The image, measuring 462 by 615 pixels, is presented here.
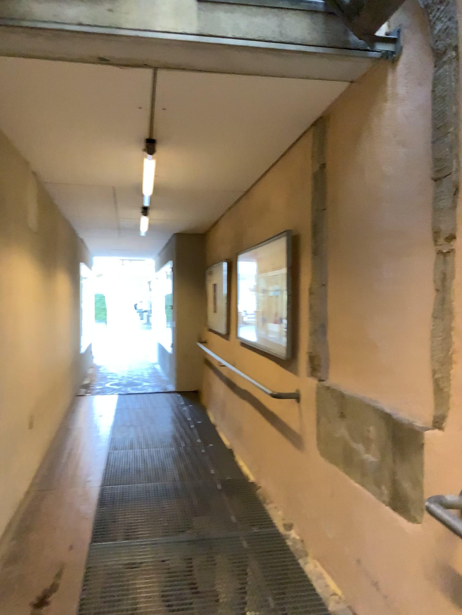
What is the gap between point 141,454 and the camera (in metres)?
4.91

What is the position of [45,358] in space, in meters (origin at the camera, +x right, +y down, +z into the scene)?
(-1.71, 0.48, 4.72)

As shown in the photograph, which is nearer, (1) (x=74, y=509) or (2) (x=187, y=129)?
(2) (x=187, y=129)

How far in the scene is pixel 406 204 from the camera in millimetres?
2121

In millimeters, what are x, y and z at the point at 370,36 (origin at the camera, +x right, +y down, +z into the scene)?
(591, -1152, 2197)

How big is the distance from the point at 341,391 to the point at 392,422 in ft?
2.07

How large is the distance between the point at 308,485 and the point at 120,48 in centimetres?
258

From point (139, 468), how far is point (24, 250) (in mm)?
2094

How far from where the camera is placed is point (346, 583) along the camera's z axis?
2.57m

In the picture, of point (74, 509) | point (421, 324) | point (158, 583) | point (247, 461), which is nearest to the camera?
point (421, 324)

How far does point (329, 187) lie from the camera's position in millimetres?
2994

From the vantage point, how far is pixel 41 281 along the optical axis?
4430 mm

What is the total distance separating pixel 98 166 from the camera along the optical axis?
4.00 metres

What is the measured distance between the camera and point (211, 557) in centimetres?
298

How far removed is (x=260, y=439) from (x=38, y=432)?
1.84 meters

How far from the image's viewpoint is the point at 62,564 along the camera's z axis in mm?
2896

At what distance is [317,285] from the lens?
3158 millimetres

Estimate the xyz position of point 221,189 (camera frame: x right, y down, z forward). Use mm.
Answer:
(-101, -1106, 4906)

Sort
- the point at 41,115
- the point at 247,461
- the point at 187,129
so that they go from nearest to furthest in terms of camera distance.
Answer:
the point at 41,115 → the point at 187,129 → the point at 247,461

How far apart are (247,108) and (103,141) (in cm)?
109

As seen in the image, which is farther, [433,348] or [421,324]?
[421,324]

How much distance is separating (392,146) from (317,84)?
58cm

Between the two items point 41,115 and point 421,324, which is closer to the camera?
point 421,324
